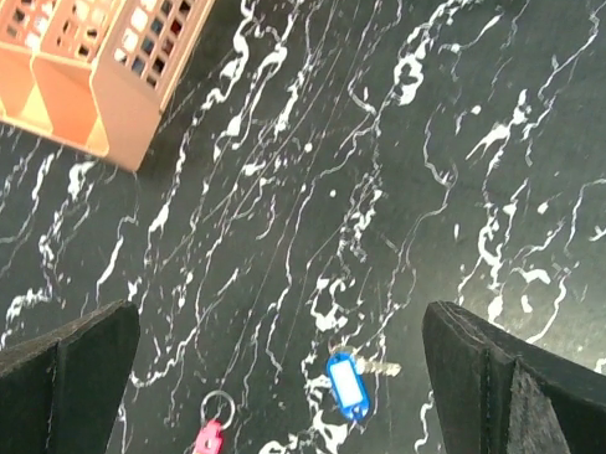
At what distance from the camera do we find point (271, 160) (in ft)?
1.408

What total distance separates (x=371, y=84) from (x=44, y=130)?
1.082 feet

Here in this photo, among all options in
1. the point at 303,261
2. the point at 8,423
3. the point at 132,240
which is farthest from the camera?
the point at 132,240

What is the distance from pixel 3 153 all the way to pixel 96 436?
1.860ft

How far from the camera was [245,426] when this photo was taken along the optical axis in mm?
374

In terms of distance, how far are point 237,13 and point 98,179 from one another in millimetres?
217

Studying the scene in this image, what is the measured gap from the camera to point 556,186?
1.102 feet

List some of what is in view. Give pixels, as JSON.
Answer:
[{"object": "thin metal ring", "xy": [217, 408]}]

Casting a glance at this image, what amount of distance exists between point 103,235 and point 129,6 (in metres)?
0.209

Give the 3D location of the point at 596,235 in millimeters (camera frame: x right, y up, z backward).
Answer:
(194, -5, -319)

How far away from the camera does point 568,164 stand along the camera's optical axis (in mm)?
337

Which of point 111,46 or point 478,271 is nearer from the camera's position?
point 478,271

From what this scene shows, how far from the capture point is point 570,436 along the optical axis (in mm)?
69

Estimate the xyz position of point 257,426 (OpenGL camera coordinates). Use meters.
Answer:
(-0.035, -0.154, -0.370)

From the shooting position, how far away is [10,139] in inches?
22.54

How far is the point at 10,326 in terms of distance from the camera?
0.497 meters

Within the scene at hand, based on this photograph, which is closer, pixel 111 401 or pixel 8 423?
pixel 8 423

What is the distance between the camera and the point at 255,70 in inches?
18.19
